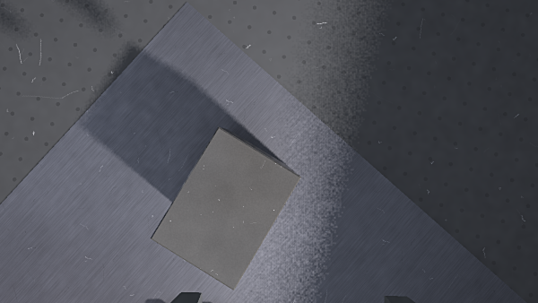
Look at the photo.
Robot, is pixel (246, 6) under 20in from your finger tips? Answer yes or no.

Yes.

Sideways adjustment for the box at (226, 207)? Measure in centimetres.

3.2 to the left

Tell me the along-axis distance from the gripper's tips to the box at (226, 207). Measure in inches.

3.5

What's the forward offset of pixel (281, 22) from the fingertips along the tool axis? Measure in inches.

7.3

